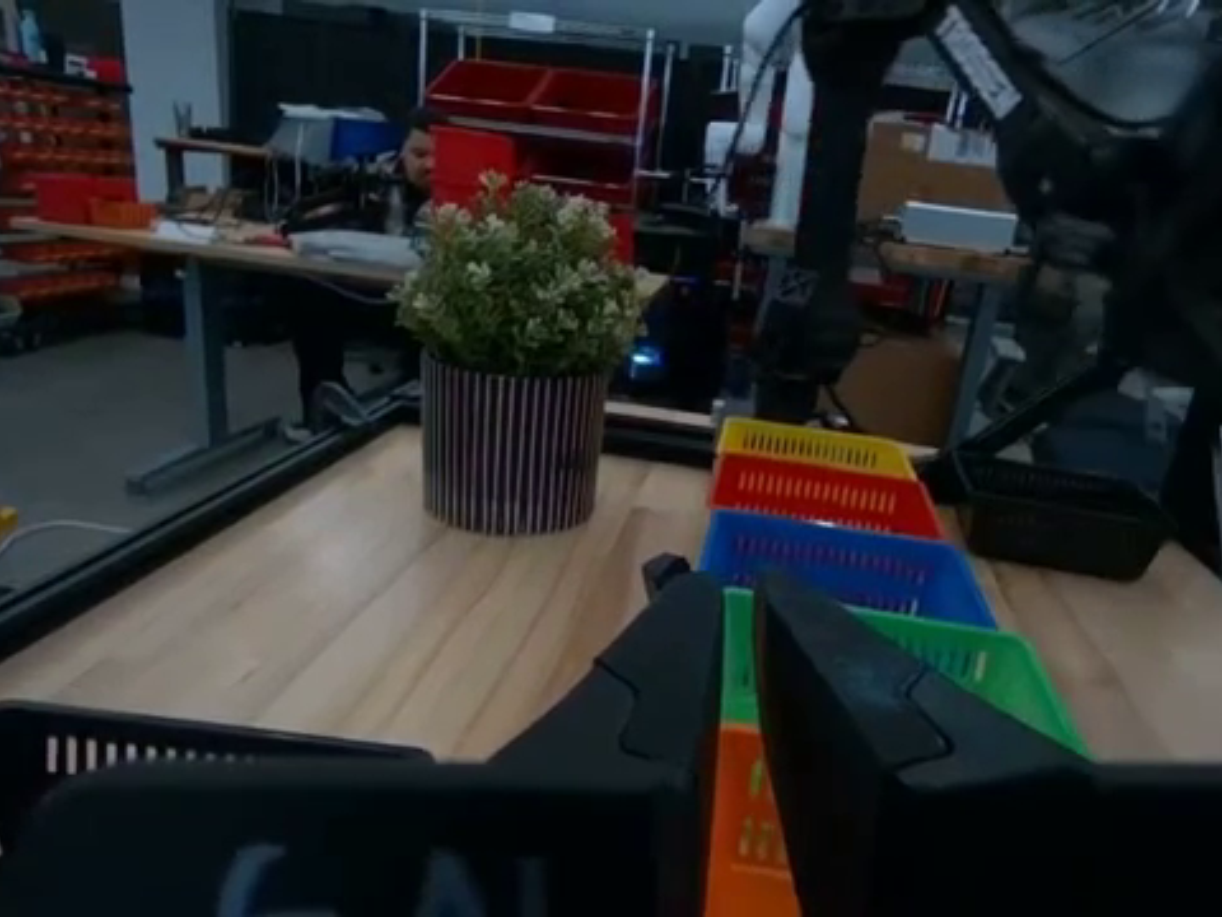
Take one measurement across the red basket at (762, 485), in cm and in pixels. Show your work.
Real size: about 16.4 cm
Opposite edges: (715, 479), (932, 509)
Apparent size = sqrt((932 - 715)^2 + (509 - 479)^2) = 219 px
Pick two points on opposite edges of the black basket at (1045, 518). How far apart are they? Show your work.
Real size: about 16.4 cm
Opposite edges: (963, 502), (1164, 537)
Apparent size = sqrt((1164 - 963)^2 + (537 - 502)^2) = 204 px
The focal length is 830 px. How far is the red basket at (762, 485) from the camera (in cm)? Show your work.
Distance from the camera = focal length * real size / apparent size = 830 * 16.4 / 219 = 62.2 cm
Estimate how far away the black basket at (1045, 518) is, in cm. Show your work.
Distance from the camera = focal length * real size / apparent size = 830 * 16.4 / 204 = 66.7 cm
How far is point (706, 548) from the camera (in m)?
0.479
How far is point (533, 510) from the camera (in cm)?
61.4
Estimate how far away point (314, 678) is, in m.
0.421
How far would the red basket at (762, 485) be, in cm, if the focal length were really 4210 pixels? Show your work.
Distance from the camera = focal length * real size / apparent size = 4210 * 16.4 / 219 = 315.3 cm
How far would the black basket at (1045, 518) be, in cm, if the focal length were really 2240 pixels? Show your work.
Distance from the camera = focal length * real size / apparent size = 2240 * 16.4 / 204 = 180.1 cm
